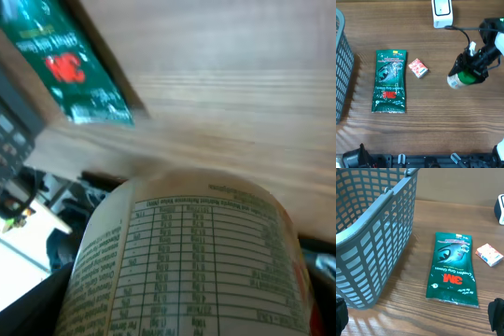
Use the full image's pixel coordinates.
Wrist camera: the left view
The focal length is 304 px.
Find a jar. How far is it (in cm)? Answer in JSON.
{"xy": [195, 261], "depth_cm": 6.4}
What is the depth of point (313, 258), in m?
0.350
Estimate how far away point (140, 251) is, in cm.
6.7
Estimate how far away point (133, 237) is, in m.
0.070
